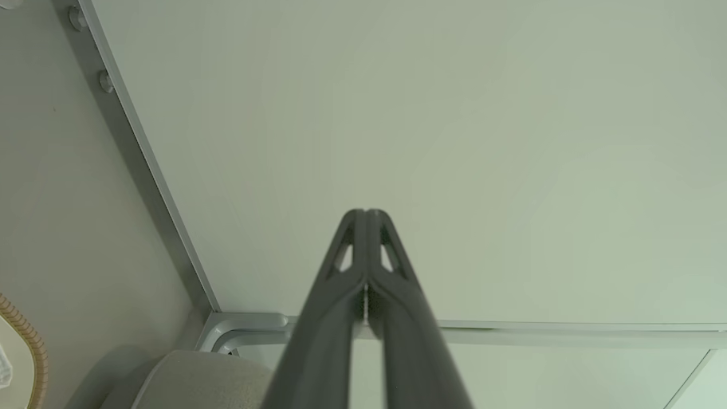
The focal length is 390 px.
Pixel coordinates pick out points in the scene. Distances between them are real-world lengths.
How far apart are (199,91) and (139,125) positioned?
0.138 meters

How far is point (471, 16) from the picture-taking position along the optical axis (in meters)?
0.494

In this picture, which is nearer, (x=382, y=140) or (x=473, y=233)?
(x=382, y=140)

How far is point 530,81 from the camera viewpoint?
535 mm

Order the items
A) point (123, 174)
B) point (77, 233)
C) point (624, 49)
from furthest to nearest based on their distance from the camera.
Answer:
point (123, 174), point (77, 233), point (624, 49)

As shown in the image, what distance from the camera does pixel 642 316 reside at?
806 mm

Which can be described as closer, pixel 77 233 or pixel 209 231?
pixel 77 233

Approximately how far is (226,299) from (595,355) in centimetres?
86.2

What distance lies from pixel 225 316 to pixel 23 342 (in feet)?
1.916

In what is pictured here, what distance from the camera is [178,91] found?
596mm

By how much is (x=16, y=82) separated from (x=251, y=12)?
33.2 cm

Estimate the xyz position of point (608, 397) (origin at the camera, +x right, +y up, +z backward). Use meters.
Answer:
(0.627, -0.492, -0.989)

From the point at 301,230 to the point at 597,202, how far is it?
1.697 ft

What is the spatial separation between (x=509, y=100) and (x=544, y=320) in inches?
20.39

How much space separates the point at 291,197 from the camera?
27.71 inches

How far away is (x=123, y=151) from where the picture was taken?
0.708 meters

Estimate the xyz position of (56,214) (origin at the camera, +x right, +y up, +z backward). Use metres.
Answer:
(-0.460, -0.014, -0.563)

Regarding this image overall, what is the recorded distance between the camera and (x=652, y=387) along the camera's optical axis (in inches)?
37.06

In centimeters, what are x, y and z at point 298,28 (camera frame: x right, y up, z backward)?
(-8.8, 24.3, -52.6)

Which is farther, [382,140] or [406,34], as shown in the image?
[382,140]

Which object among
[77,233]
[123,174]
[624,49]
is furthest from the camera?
[123,174]

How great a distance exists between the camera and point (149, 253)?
78.0 cm

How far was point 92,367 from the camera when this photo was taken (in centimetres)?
62.9
